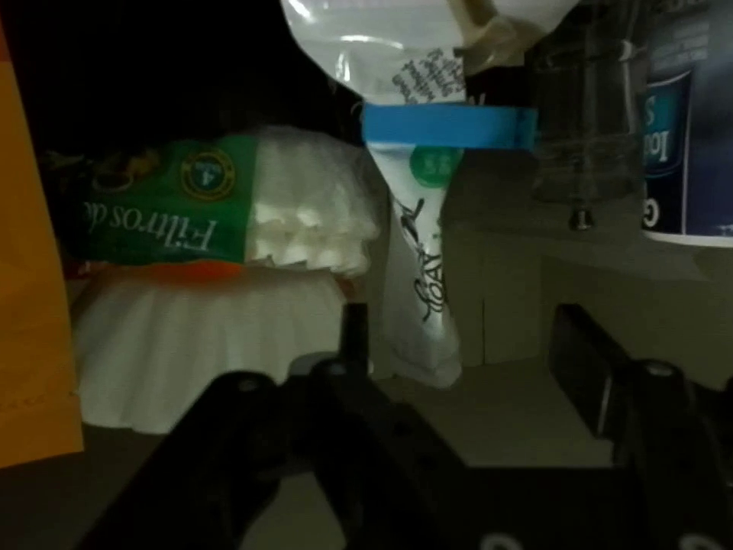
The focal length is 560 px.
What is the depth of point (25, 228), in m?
0.170
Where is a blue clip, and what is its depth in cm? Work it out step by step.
Position in the image: (448, 126)
Endpoints: (362, 122), (536, 129)
Span in the image = sqrt((536 - 362)^2 + (129 - 122)^2) = 174 px
Actual span ≈ 6.3 cm
Depth = focal length * actual span / span in the image = 560 * 6.3 / 174 = 20.3 cm
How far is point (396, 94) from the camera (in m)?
0.189
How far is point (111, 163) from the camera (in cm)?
18.8
